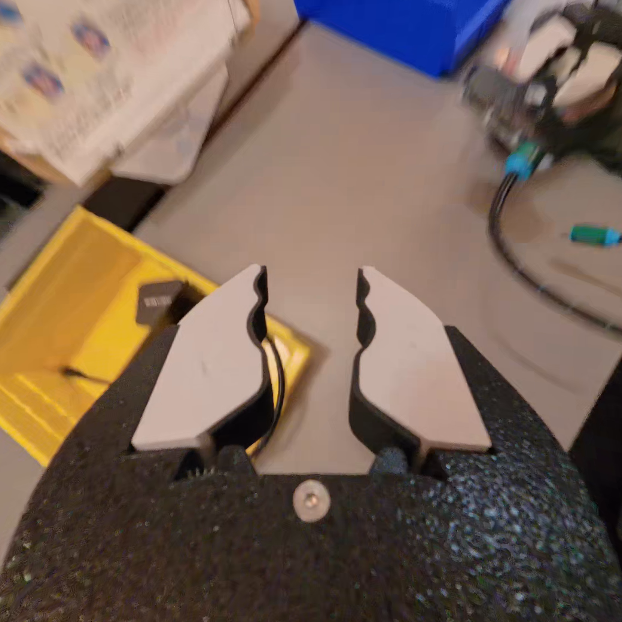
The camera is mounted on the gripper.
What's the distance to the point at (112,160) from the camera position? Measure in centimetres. 33.9 centimeters
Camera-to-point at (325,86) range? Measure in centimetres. 43.1 centimeters
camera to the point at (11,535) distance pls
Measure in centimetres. 38.0 centimeters
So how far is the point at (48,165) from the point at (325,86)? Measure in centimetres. 37.2 centimeters
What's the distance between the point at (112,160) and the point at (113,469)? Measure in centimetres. 39.7 centimeters
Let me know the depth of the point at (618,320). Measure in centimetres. 32.0 centimeters
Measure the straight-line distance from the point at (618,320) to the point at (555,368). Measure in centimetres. 8.5 centimeters
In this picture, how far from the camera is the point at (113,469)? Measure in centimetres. 5.9 centimeters
